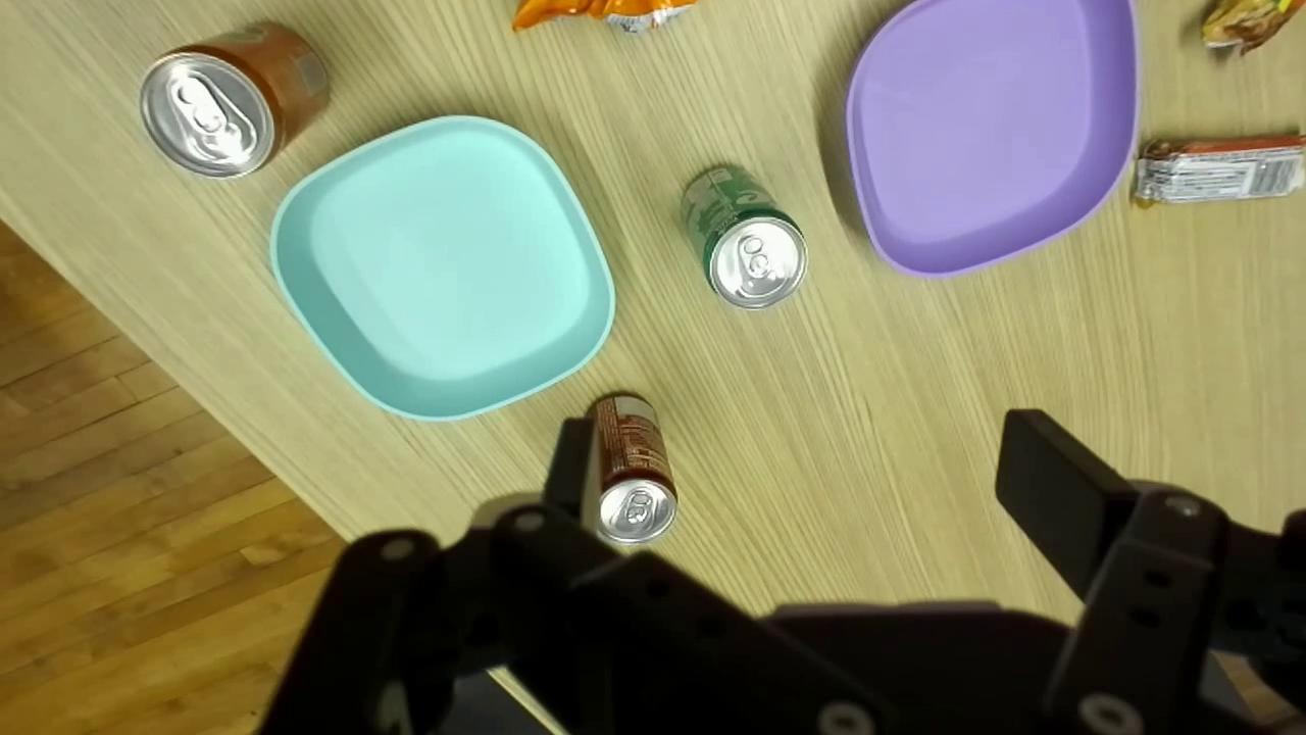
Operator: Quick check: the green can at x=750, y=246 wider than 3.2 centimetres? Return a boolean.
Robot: true
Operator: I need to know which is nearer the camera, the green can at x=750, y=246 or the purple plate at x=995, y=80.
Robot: green can
